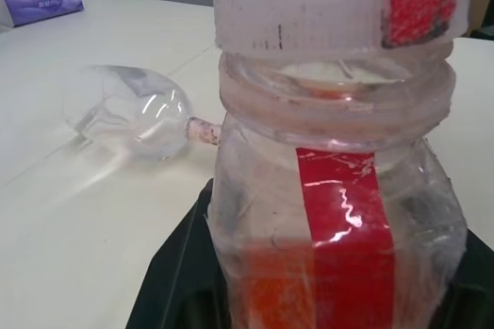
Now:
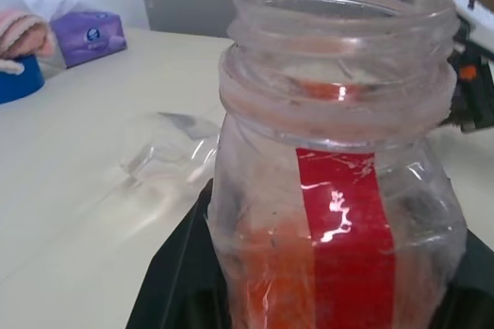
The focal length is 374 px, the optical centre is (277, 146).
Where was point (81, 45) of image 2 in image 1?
[31, 2]
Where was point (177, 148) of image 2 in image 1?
[128, 105]
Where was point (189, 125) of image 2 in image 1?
[139, 78]
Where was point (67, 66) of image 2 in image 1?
[14, 24]
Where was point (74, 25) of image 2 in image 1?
out of view
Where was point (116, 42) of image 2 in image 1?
[71, 2]
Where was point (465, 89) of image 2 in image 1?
hidden
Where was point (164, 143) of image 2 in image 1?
[114, 98]
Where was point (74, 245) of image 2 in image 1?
[14, 202]
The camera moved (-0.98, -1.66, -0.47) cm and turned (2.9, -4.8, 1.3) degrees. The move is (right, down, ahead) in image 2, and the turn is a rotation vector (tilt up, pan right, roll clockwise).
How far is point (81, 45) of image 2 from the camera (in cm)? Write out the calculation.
In image 1: (31, 2)
Lens distortion: too large to triangulate
Depth ≈ 58.9 cm
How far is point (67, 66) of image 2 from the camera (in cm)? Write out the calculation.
In image 1: (14, 24)
Lens distortion: too large to triangulate
Depth ≈ 58.3 cm
